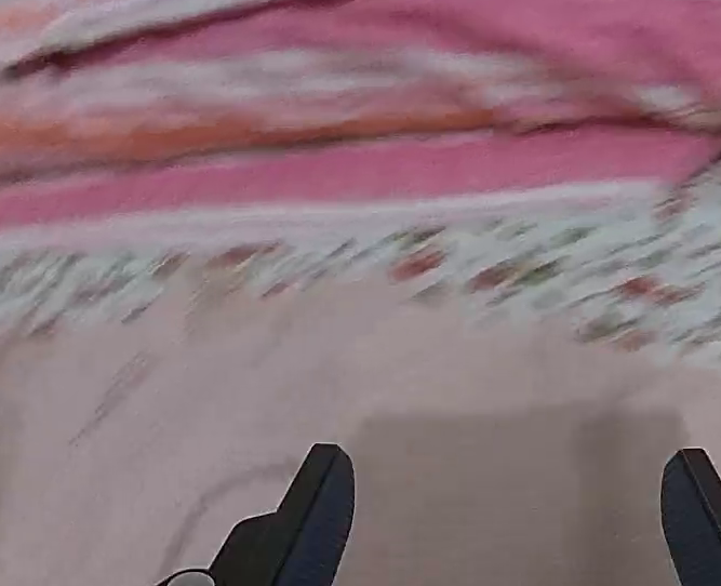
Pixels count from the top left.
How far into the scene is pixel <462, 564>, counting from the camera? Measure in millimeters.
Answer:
Approximately 188 millimeters.
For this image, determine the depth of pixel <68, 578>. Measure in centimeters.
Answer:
Approximately 21.5 centimeters.
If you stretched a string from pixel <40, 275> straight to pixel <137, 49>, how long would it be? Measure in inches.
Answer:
Approximately 7.6 inches.
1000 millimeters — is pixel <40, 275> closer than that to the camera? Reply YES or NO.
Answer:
YES.
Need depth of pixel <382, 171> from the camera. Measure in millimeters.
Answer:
Approximately 448 millimeters.
